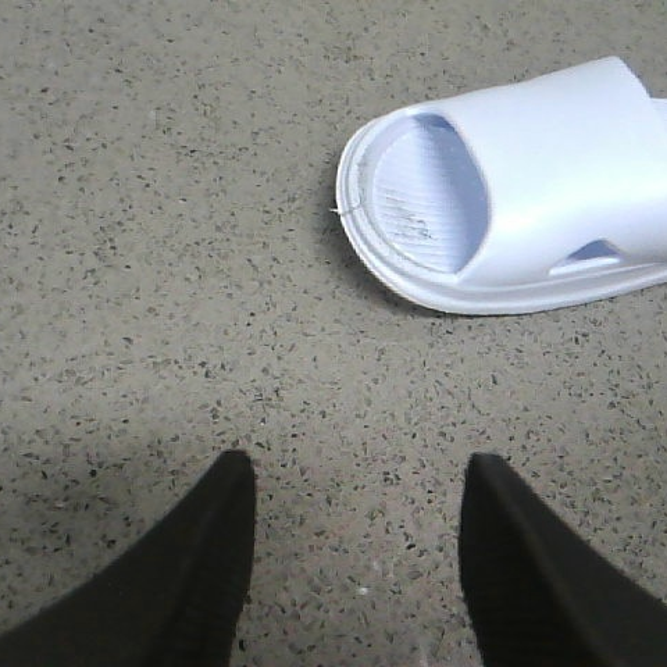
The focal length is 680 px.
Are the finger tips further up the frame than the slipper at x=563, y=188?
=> nope
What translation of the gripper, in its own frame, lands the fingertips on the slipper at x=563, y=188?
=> right by 7.2 cm / up by 2.6 cm / forward by 14.1 cm
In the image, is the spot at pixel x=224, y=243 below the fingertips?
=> nope
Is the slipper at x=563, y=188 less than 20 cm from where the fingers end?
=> yep
